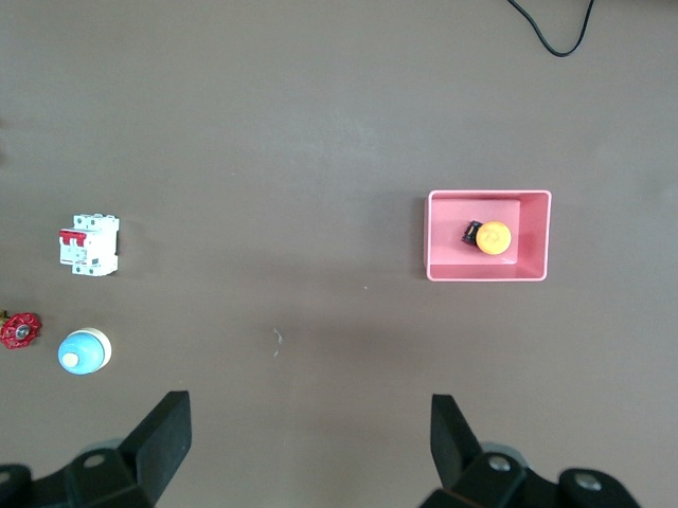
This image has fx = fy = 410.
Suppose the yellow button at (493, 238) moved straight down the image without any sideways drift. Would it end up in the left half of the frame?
no
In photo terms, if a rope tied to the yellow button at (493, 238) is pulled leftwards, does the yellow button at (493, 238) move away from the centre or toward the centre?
toward the centre
